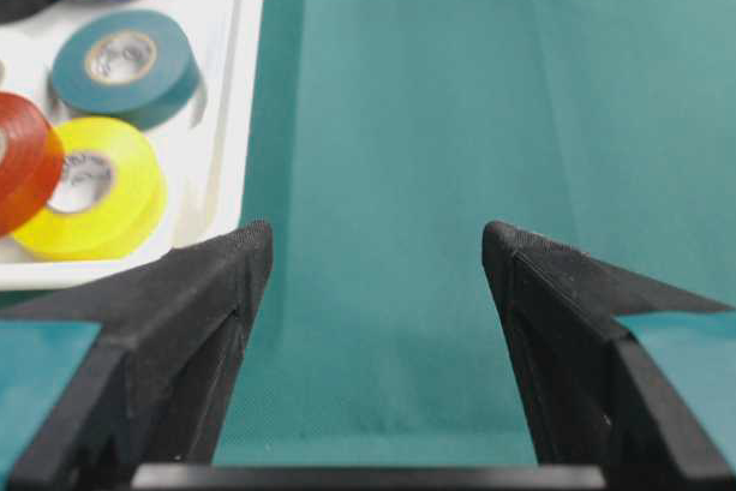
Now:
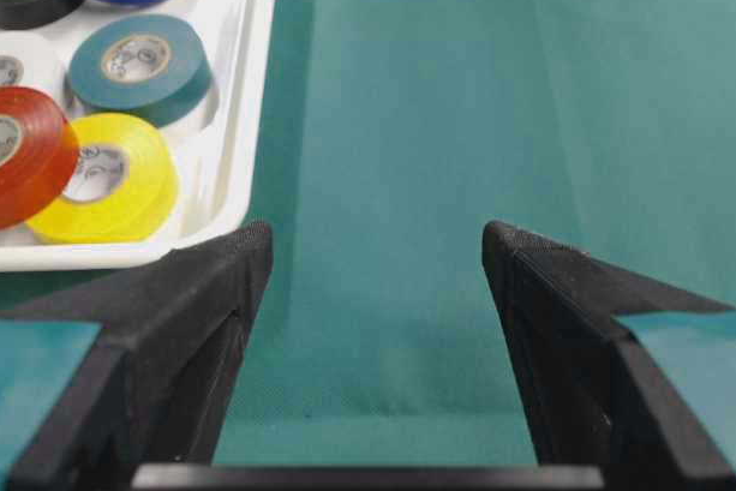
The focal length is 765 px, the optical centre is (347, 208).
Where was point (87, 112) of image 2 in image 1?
[71, 116]
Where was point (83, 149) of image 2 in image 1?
[68, 156]
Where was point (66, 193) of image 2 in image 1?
[52, 203]
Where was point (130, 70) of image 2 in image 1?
[115, 69]
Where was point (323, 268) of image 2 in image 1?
[317, 279]
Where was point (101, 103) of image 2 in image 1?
[86, 107]
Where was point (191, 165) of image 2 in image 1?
[180, 169]
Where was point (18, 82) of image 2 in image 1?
[0, 84]
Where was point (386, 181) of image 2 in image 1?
[380, 187]
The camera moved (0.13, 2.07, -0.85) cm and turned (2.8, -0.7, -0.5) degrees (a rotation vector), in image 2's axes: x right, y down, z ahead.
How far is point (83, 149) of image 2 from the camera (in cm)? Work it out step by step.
In image 1: (68, 156)
Lens distortion: small
Corrected for the turn = (68, 156) rotated by (-2.8, 0.7, 0.5) degrees = (79, 191)
Parallax in y = 191 - 149 = 42 px
Pixels from centre = 191 - 208 = -17 px
Depth = (focal length × move down - pixels from centre × move ahead) / parallax = (765 × 2.07 - (-17) × (-0.85)) / 42 = (1583.55 - 14.45) / 42 = 1569.1 / 42 = 37.4 cm
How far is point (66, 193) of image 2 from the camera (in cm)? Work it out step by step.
In image 1: (52, 203)
Lens distortion: small
Corrected for the turn = (52, 203) rotated by (-2.8, 0.7, 0.5) degrees = (62, 238)
Parallax in y = 238 - 193 = 45 px
Pixels from centre = 238 - 208 = 30 px
Depth = (focal length × move down - pixels from centre × move ahead) / parallax = (765 × 2.07 - 30 × (-0.85)) / 45 = (1583.55 - (-25.5)) / 45 = 1609.05 / 45 = 35.8 cm
